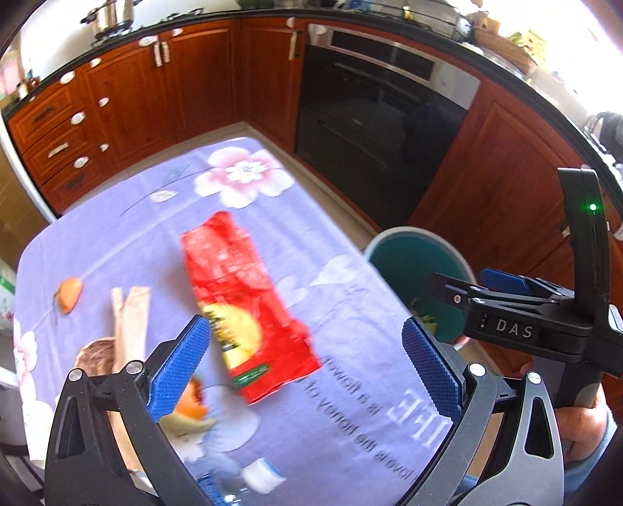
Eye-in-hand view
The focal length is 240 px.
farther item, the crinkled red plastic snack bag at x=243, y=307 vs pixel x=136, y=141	pixel x=136, y=141
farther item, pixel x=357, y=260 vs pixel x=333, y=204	pixel x=333, y=204
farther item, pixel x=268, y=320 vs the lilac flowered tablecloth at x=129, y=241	the lilac flowered tablecloth at x=129, y=241
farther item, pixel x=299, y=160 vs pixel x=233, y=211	pixel x=299, y=160
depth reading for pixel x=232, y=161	382 mm
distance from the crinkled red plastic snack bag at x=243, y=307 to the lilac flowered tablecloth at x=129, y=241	202 mm
